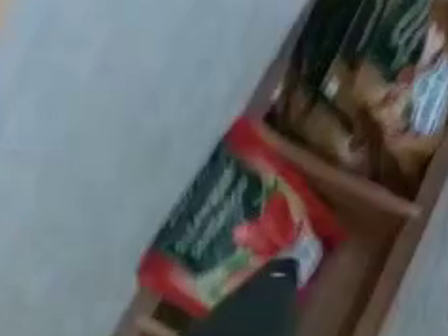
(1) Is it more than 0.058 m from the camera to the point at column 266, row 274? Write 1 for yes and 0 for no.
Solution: 1
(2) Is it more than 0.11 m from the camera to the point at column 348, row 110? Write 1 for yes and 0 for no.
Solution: 1
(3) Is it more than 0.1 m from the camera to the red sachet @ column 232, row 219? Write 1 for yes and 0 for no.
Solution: 1
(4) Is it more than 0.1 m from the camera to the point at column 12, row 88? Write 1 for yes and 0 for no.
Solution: 1
